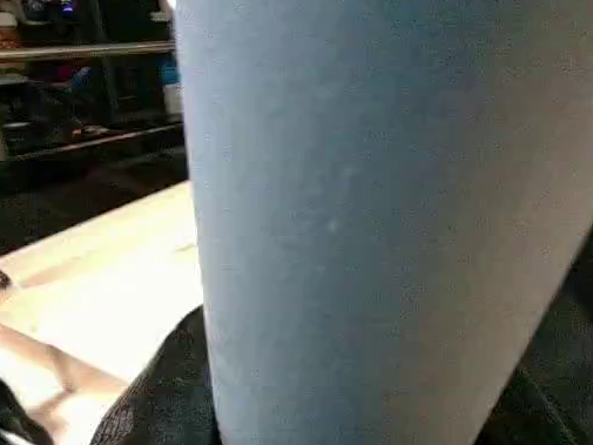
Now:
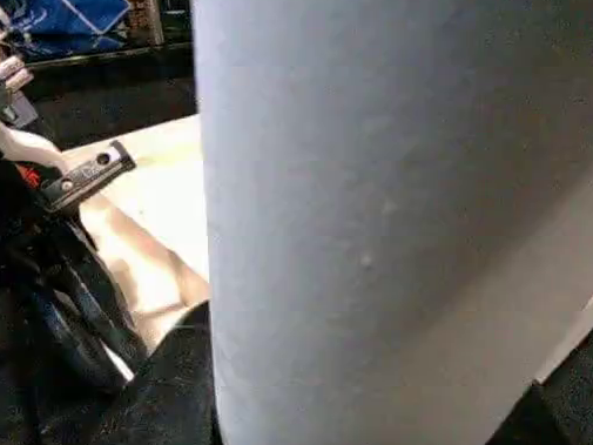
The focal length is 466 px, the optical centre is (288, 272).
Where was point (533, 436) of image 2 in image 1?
on the gripper
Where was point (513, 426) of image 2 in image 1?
on the gripper
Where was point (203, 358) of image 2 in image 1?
on the gripper
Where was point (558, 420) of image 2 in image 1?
on the gripper
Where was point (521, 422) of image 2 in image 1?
on the gripper
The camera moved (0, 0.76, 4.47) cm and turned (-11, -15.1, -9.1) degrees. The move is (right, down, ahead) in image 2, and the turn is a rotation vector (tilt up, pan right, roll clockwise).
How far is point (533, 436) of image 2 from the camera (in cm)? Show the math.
In image 1: it moves with the camera, so can't triangulate
Estimated depth ≈ 6.4 cm
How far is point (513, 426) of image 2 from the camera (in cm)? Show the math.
In image 1: it moves with the camera, so can't triangulate
Estimated depth ≈ 6.6 cm
